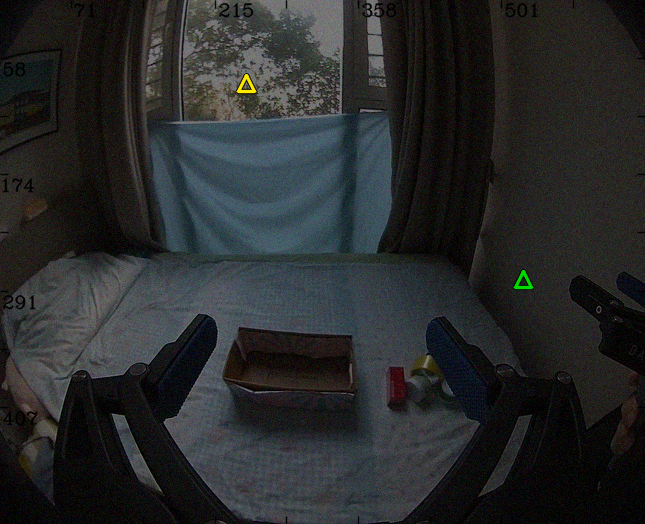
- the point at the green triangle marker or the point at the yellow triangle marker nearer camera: The point at the green triangle marker.
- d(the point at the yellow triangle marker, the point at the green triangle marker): 1.527 m.
